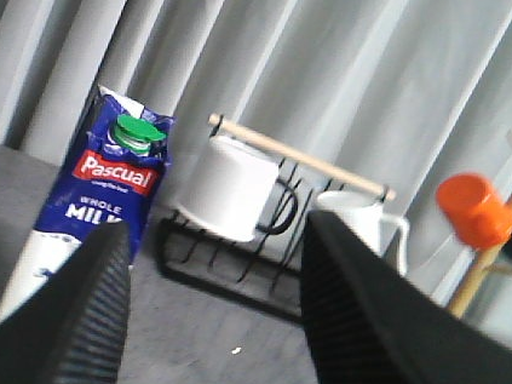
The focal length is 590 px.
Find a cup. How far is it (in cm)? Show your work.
Pixel: (483, 221)
Opposite edges: (454, 228), (496, 194)
Size in the image = sqrt((496 - 454)^2 + (228 - 194)^2) = 54 px
True size: about 6.7 cm
Distance from the camera = focal length * true size / size in the image = 590 * 6.7 / 54 = 73.2 cm
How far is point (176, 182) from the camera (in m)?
0.865
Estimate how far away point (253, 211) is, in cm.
63.8
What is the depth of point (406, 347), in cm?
7.3
